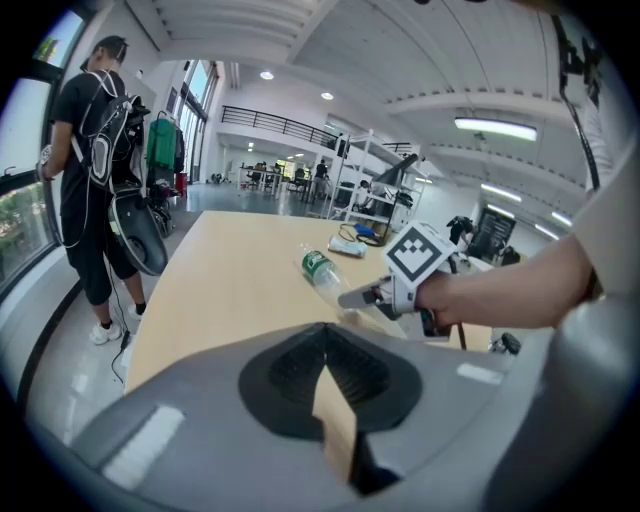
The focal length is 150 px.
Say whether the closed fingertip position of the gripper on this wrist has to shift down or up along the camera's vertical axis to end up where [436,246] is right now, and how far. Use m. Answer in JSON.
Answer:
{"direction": "up", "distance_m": 0.059}

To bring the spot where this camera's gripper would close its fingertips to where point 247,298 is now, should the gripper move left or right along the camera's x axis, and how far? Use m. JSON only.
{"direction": "left", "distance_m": 0.145}

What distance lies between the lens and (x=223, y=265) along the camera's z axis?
321 millimetres

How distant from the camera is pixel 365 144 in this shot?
200.2 centimetres

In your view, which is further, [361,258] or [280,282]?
[361,258]

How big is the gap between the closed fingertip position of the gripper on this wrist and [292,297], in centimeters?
19.9

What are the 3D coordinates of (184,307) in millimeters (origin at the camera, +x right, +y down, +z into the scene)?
(-227, 94, 192)

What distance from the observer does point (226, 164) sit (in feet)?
15.99

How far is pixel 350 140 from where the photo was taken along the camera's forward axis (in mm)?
2139

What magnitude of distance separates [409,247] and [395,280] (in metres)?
0.05

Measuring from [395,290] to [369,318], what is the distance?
0.14 m

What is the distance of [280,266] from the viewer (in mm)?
379

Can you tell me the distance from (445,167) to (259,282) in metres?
5.72

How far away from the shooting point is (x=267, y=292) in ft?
0.94

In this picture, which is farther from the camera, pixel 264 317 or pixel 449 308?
pixel 264 317

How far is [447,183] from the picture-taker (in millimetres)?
4304

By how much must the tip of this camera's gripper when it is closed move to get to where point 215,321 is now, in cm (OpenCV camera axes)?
(-17.3, 5.7, 8.6)

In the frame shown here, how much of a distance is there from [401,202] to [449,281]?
3247mm

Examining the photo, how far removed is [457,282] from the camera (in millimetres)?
148

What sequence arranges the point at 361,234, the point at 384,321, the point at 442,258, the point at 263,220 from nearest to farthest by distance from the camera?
the point at 442,258
the point at 384,321
the point at 263,220
the point at 361,234

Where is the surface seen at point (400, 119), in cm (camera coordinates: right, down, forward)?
(158.1, -262.1, 221.5)

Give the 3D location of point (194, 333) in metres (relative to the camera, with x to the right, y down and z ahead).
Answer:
(-0.183, 0.120, 0.165)

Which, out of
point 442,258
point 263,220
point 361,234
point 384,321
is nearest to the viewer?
point 442,258

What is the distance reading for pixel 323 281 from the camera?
0.31 meters

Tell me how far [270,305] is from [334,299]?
0.402ft

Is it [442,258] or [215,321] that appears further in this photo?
[215,321]

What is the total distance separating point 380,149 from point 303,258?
2534 mm
